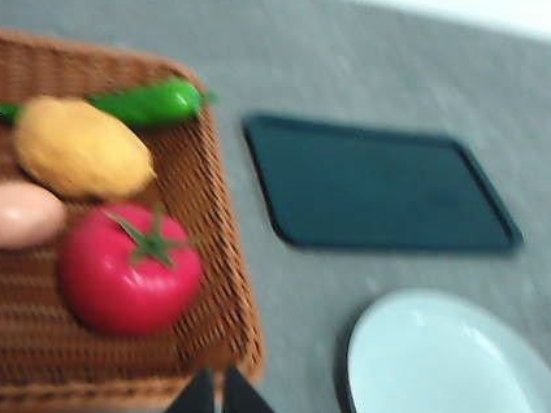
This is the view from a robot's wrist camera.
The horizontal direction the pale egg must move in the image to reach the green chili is right.
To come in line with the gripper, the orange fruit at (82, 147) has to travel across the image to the right.
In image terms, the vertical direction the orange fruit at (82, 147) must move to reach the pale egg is down.
